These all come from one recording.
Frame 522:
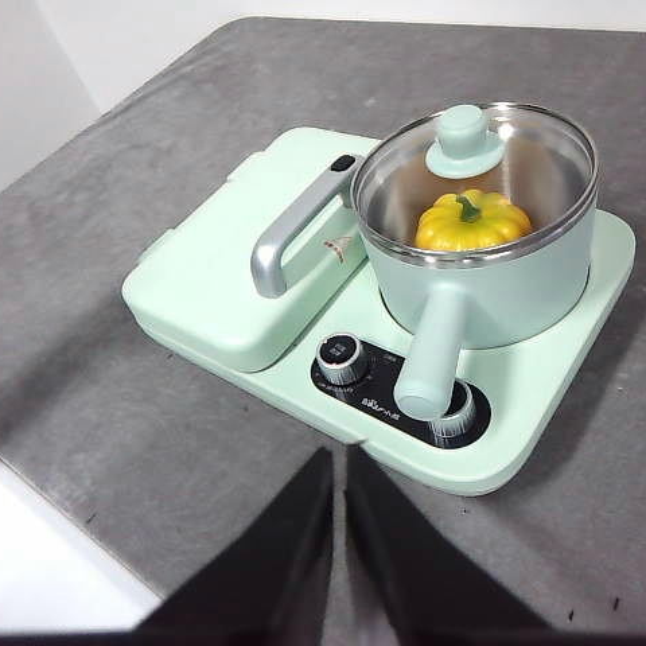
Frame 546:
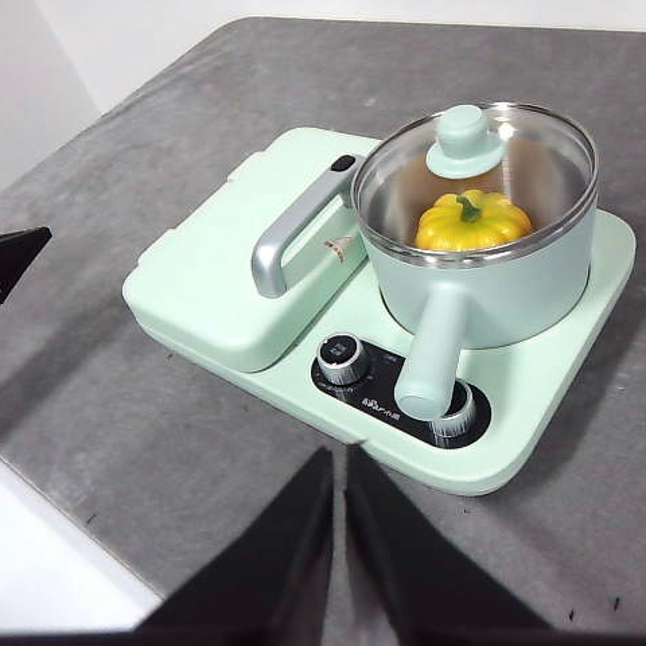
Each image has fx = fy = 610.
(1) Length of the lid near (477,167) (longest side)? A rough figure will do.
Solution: ~15 cm
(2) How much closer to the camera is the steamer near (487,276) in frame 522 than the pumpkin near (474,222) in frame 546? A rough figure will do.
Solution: 6 cm
